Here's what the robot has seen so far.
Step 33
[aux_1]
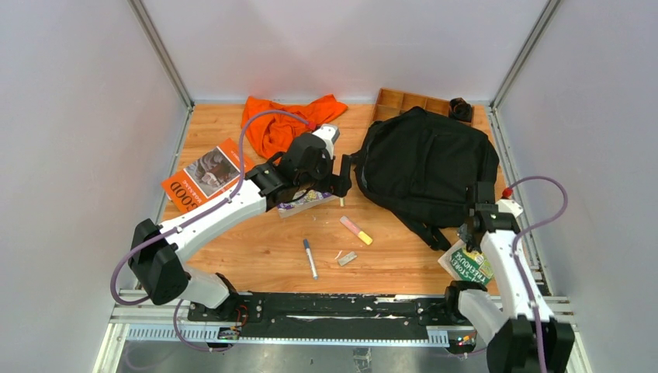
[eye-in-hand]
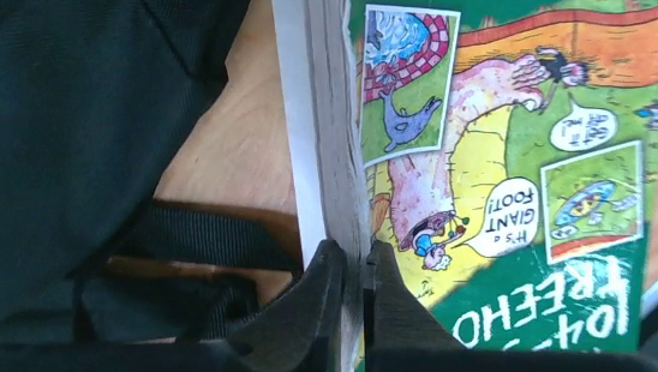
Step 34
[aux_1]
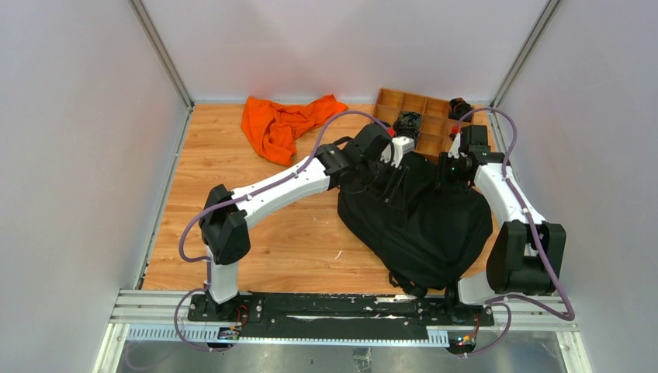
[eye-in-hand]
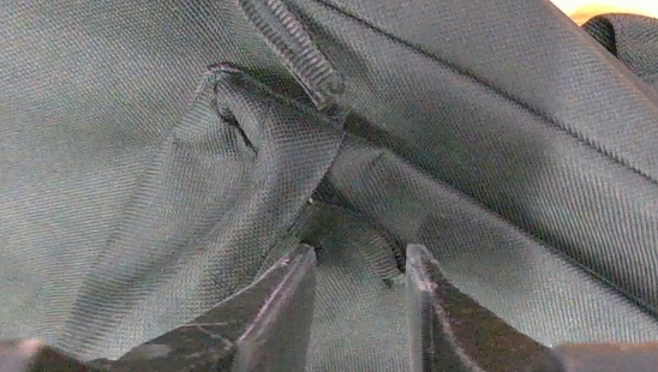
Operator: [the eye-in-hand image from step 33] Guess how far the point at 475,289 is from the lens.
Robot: The scene depth at the point at 475,289 is 0.178 m.
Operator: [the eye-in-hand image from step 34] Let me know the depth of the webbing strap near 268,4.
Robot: Along the camera's viewing axis, the webbing strap near 268,4 is 0.116 m out.
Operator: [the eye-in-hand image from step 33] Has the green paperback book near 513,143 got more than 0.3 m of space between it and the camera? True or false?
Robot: false
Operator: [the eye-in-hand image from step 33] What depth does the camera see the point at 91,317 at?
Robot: Looking through the camera, the point at 91,317 is about 0.222 m away.
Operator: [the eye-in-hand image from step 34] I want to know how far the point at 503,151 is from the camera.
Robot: Measured from the camera, the point at 503,151 is 0.125 m away.
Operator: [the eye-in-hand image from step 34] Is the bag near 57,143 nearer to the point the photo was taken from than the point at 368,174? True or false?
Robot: false
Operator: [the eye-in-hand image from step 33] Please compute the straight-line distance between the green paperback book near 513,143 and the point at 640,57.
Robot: A straight line from the green paperback book near 513,143 to the point at 640,57 would be 0.057 m long.
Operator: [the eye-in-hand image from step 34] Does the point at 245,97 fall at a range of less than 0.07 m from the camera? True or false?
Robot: false
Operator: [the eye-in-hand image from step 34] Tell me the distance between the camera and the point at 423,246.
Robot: The camera is separated from the point at 423,246 by 0.139 m.
